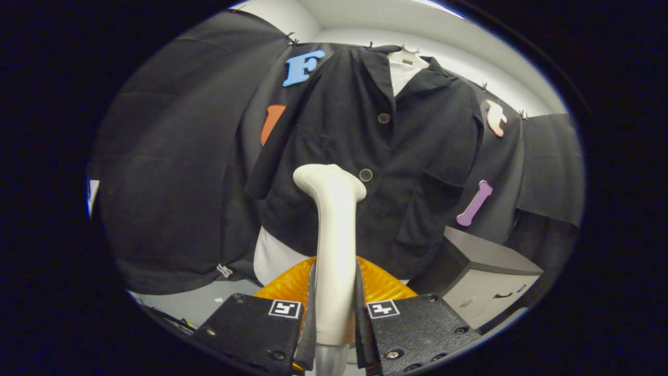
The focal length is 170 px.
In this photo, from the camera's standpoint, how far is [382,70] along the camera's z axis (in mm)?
112

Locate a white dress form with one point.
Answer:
(404, 70)

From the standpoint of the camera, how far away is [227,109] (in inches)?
10.69

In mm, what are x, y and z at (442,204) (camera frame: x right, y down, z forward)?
(76, 8, 108)

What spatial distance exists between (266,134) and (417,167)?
1.176 ft

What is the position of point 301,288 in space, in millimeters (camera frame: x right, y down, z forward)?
(-21, 62, 83)

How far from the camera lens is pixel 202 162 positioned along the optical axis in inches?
10.88

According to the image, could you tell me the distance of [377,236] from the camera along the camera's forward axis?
11.4 centimetres

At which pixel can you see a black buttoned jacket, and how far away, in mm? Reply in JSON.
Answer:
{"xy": [386, 156], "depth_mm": 109}

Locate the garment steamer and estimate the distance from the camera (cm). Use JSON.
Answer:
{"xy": [334, 230], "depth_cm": 10.3}

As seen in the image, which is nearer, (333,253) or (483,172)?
(333,253)

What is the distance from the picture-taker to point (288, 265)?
119 millimetres

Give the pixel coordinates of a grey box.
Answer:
(485, 277)

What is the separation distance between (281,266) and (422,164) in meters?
0.137

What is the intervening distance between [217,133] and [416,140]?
0.377 meters

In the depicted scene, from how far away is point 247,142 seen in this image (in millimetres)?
345

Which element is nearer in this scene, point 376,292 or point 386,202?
point 376,292

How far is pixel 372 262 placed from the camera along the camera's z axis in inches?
4.49

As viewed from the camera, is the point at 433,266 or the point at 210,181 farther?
the point at 210,181

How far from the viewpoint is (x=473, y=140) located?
10.6cm

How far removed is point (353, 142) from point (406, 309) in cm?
11.7
